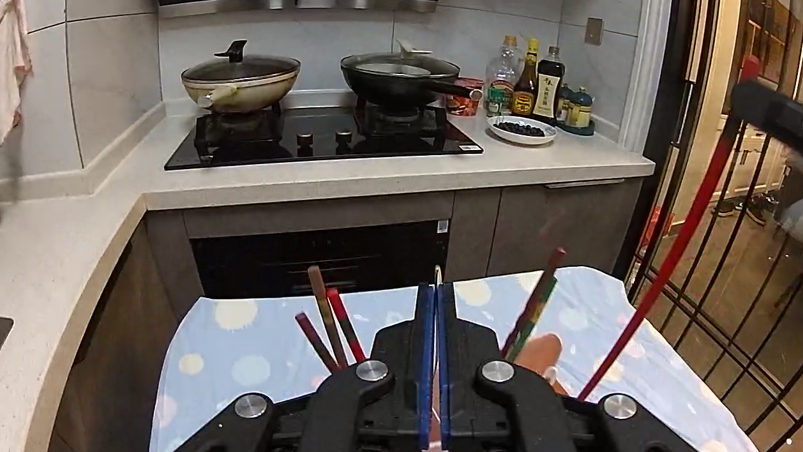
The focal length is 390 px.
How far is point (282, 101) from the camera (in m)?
1.183
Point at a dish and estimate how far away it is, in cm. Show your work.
Position in the image: (507, 135)
Edges: (487, 126), (555, 135)
Span in pixels = √((555 − 487)² + (135 − 126)²) = 69 px
Physical span ≈ 20.0 cm
Distance = focal length × physical span ÷ span in pixels = 390 × 20.0 ÷ 69 = 113.0 cm
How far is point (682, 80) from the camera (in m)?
0.997
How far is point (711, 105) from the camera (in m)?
1.910
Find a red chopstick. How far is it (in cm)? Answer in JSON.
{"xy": [333, 293], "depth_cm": 23.6}
